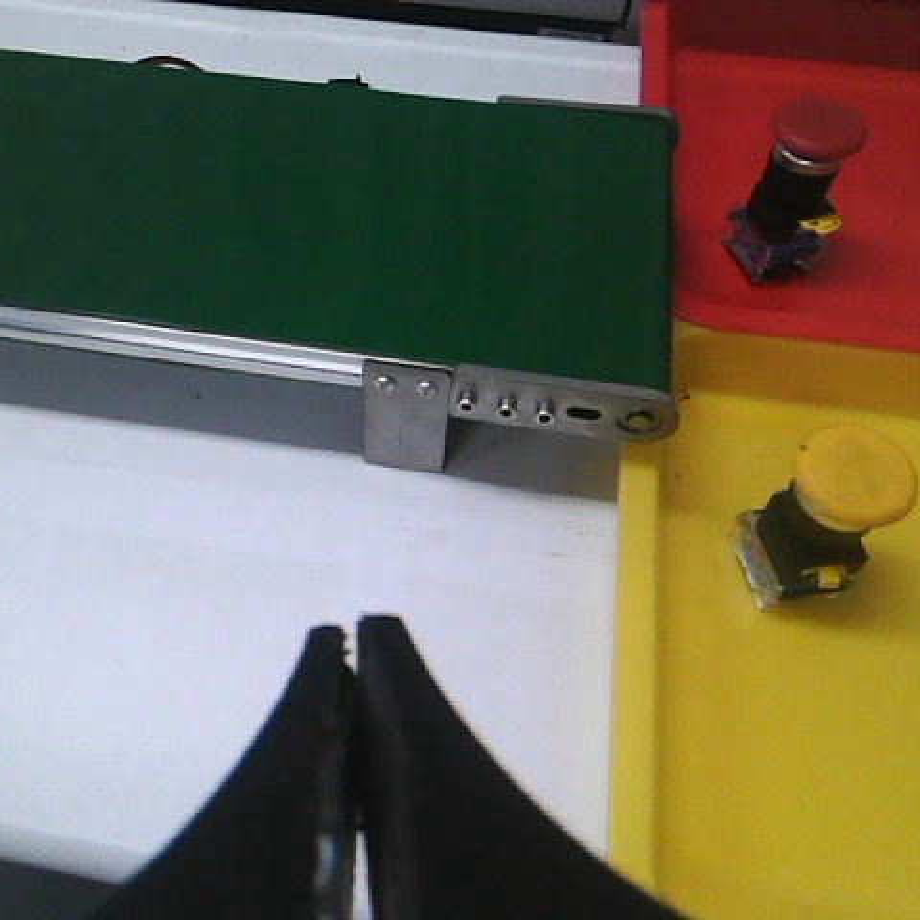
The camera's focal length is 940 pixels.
Input: On a round trip from its current spot to the yellow button at <857, 483> and back, does the gripper's outbound leg head left in the camera view?
Output: No
Input: To centre the yellow tray at <788, 738>, which direction would be productive to pan, left or right?
Output: Right
Input: After a pan to centre the yellow tray at <788, 738> that stops halfway, on which side of centre does the yellow tray at <788, 738> remain, right or left?
Output: Right
